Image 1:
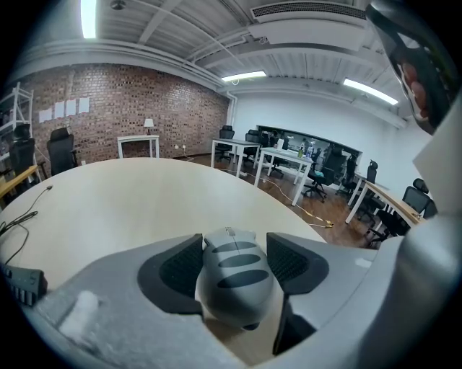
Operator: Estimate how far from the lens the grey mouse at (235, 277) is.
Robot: 0.2 ft from the camera.
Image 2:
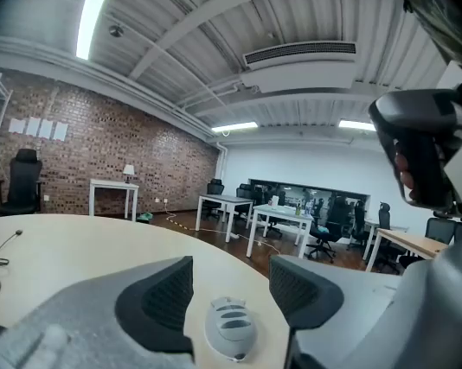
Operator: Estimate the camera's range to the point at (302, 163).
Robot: 11.4 ft.
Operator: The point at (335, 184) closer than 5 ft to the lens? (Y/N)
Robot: N
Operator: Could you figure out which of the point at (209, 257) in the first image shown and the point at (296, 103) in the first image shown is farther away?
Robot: The point at (296, 103) in the first image shown is deeper.
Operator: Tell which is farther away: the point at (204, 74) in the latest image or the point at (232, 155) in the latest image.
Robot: It's the point at (232, 155) in the latest image.
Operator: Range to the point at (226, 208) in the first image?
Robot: Approximately 0.7 ft.
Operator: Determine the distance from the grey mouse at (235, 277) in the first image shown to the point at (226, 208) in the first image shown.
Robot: ~0.5 ft
